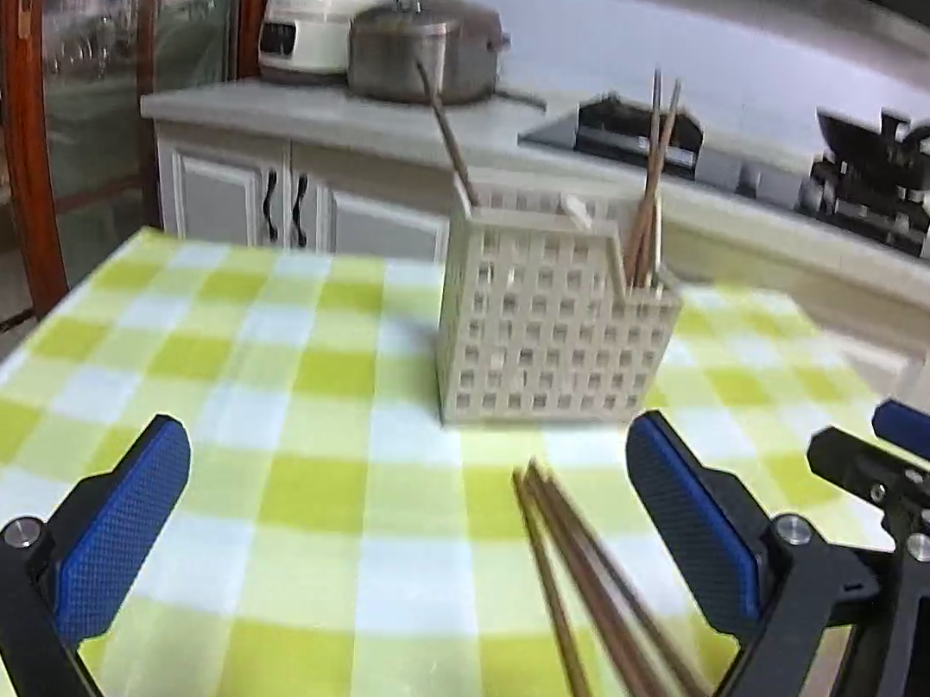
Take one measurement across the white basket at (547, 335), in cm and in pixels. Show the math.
Real size ≈ 15.8 cm
Edges: (558, 187), (558, 420)
Size in the image = 420 - 187 = 233 px
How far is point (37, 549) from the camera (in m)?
0.06
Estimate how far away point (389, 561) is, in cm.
24.3
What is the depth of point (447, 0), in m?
0.96
